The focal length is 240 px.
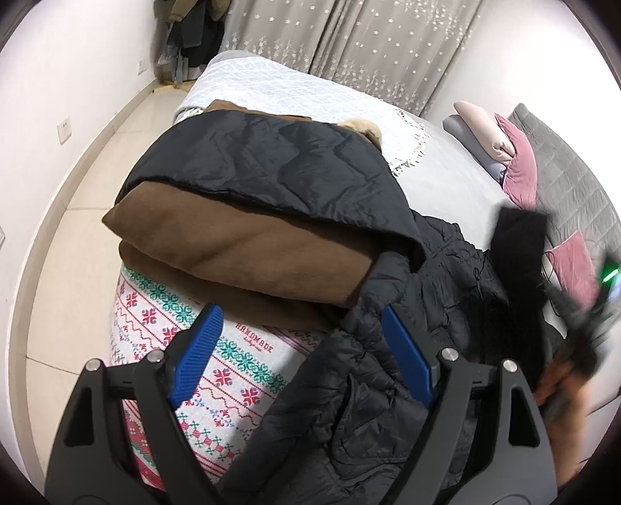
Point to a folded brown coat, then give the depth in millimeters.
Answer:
(240, 256), 162 millimeters

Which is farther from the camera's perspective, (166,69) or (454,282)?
(166,69)

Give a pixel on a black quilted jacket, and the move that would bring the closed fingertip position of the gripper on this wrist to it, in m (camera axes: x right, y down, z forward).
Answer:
[388, 388], offset (0.073, 0.086, 0.036)

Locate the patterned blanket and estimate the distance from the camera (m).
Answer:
(233,373), 0.173 m

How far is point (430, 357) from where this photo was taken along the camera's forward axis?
0.225 feet

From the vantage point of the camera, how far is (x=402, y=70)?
1826 millimetres

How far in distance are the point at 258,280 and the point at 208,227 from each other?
0.052m

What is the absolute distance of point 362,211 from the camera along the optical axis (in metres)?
0.182

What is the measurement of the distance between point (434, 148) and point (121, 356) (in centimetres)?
110.0

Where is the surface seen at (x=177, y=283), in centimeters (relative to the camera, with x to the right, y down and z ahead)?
(-10.7, 3.2, 18.2)

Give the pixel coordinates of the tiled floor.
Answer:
(81, 242)

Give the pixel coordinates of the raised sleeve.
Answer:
(516, 249)

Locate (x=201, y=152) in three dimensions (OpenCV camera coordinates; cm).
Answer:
(-9.1, -8.5, 18.9)

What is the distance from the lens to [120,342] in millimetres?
152

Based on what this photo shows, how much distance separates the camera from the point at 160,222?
0.148 m

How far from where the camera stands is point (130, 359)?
144mm

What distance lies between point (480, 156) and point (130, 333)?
1.826 metres

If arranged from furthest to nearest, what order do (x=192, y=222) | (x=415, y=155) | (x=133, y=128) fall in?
1. (x=133, y=128)
2. (x=415, y=155)
3. (x=192, y=222)

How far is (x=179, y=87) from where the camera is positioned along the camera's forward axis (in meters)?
1.429

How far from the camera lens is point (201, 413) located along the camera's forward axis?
0.141m

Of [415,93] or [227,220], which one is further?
[415,93]

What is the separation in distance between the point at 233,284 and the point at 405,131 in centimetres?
90.0

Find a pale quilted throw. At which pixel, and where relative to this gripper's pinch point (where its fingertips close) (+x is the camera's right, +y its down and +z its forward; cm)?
(294, 89), offset (-2.5, -55.7, 54.1)
